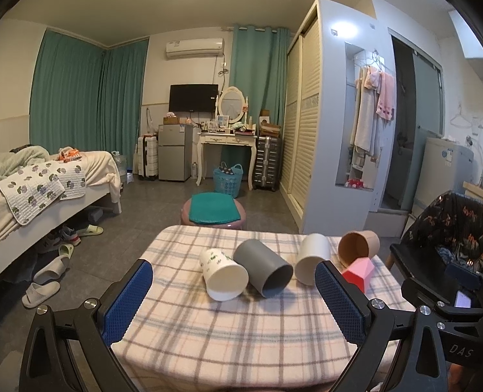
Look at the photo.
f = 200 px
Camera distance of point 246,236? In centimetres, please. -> Approximately 50.5 centimetres.
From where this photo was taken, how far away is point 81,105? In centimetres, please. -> I'd estimate 218.1 centimetres.
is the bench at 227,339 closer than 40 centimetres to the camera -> yes
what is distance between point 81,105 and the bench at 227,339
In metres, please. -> Close to 3.633 metres.
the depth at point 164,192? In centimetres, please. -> Depth: 226.1 centimetres.
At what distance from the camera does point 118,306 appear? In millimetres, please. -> 62 millimetres from the camera.
